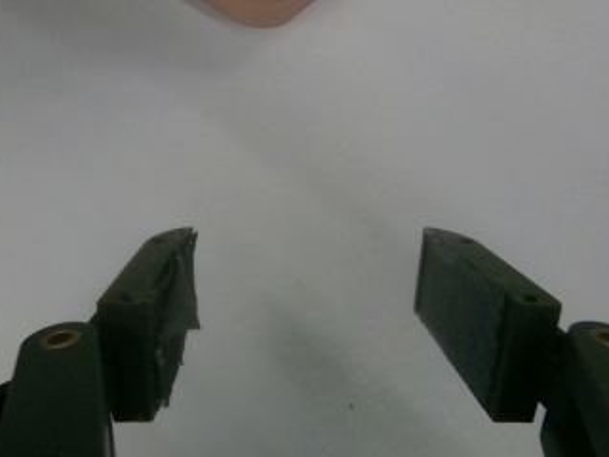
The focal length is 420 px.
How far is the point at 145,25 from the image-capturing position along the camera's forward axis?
0.639 ft

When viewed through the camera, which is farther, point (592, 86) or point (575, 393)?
point (592, 86)

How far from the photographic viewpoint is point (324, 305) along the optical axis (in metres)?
0.156

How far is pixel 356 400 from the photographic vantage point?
0.473 ft

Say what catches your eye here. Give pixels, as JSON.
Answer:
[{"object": "dish", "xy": [255, 10]}]

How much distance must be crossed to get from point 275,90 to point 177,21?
6.2 centimetres

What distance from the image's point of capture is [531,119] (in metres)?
0.219

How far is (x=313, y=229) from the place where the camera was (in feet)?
0.551

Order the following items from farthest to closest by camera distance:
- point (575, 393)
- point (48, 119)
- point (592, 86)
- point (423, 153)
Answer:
point (592, 86) > point (423, 153) > point (48, 119) > point (575, 393)

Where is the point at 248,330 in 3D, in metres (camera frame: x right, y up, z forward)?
(-0.020, -0.036, 0.146)

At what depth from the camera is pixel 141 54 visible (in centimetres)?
18.7

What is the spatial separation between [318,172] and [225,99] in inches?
2.15

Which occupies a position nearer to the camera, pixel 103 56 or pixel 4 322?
pixel 4 322

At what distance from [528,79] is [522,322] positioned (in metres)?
0.203

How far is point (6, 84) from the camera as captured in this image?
0.546 feet

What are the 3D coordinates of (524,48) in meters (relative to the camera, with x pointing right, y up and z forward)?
(0.122, 0.101, 0.241)

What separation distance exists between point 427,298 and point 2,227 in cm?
14.7

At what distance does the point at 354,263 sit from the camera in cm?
16.5
